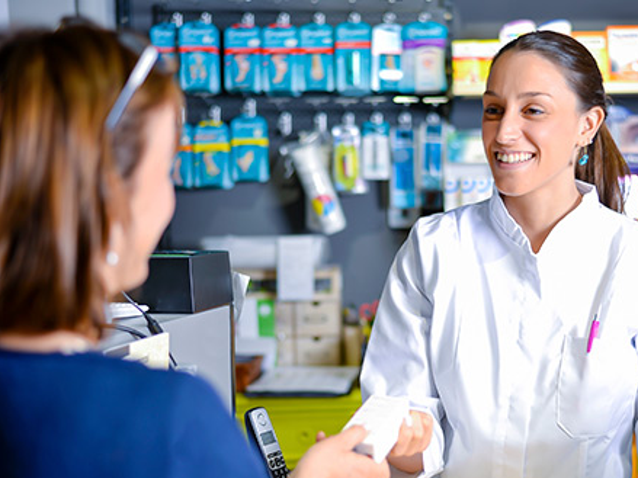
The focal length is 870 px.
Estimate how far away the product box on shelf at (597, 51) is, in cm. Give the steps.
Edge pixels: (572, 31), (607, 80)
Physical size ~ 21.8 cm
Size in pixels = sqrt((607 - 572)**2 + (80 - 31)**2) = 60 px
Depth = focal length * physical size / size in pixels = 870 * 21.8 / 60 = 316.1 cm
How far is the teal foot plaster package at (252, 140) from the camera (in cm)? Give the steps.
Edge pixels: (248, 98), (251, 182)
Physical size ~ 33.5 cm
Size in pixels = sqrt((251 - 248)**2 + (182 - 98)**2) = 84 px
Depth = focal length * physical size / size in pixels = 870 * 33.5 / 84 = 347.0 cm
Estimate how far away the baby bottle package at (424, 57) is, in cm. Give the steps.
Edge pixels: (424, 20), (423, 94)
Physical size ~ 28.4 cm
Size in pixels = sqrt((424 - 423)**2 + (94 - 20)**2) = 74 px
Depth = focal length * physical size / size in pixels = 870 * 28.4 / 74 = 333.9 cm
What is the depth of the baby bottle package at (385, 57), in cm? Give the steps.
Edge pixels: (388, 12), (387, 92)
Physical size ~ 31.0 cm
Size in pixels = sqrt((388 - 387)**2 + (92 - 12)**2) = 80 px
Depth = focal length * physical size / size in pixels = 870 * 31.0 / 80 = 337.1 cm
